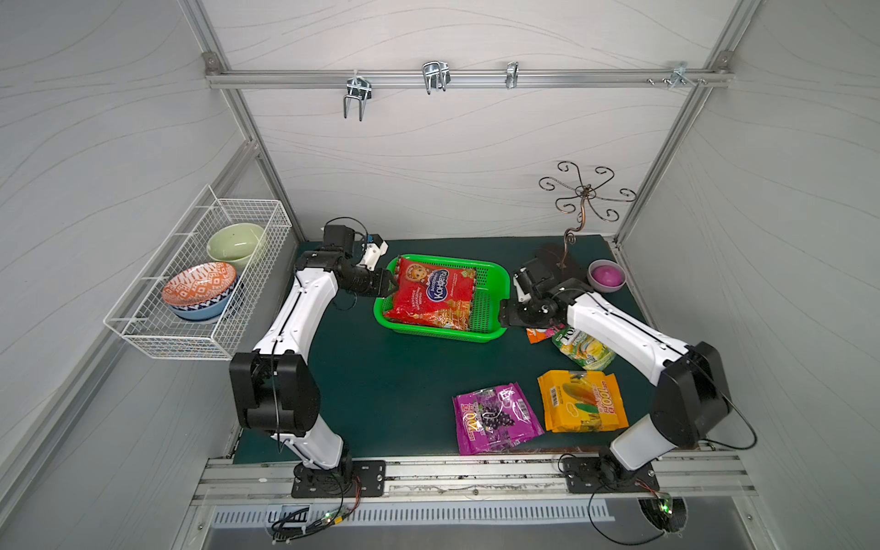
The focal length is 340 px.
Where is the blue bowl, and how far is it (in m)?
(211, 308), 0.579 m
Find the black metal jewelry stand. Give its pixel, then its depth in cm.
(585, 193), 91.2 cm
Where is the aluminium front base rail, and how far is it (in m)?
(248, 478), 0.763 m
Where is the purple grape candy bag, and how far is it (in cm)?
(497, 418), 78.5 cm
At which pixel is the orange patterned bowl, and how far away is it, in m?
(198, 283), 0.648 m
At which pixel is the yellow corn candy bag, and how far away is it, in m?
(574, 401), 0.810 m
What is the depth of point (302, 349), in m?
0.48
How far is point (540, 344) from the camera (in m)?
0.97
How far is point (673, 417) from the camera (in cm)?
45.7
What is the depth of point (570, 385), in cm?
83.4
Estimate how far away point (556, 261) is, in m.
1.14
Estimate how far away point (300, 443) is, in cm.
52.6
